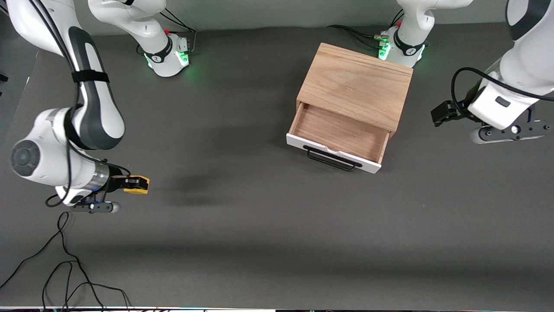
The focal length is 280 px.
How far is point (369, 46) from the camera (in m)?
1.270
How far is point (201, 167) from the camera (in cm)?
111.2
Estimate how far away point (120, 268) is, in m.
0.987
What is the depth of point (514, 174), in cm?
104.2
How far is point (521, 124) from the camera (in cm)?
111.1
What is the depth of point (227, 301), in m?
0.942
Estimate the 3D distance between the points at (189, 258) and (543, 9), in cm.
106.0
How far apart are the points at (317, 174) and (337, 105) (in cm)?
28.2
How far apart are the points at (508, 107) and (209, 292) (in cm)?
94.7
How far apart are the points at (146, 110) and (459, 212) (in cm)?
129.1
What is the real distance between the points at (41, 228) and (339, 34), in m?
1.464
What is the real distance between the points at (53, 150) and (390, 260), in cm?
99.4
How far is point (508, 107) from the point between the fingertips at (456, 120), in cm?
21.5
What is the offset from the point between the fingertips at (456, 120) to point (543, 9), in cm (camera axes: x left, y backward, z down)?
6.6, 28.3, -10.9
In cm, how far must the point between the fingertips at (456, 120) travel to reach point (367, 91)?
35.1
